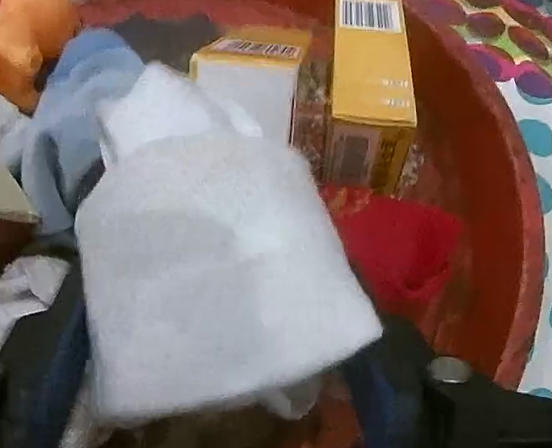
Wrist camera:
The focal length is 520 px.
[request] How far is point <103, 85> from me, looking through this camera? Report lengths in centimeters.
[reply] 18.7 centimeters
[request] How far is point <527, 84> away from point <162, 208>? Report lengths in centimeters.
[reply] 23.8 centimeters
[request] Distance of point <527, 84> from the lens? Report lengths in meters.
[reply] 0.255 meters
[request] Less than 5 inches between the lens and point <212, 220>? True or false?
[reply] true
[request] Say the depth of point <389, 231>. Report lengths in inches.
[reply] 5.5 inches
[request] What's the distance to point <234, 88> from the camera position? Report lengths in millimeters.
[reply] 129 millimeters
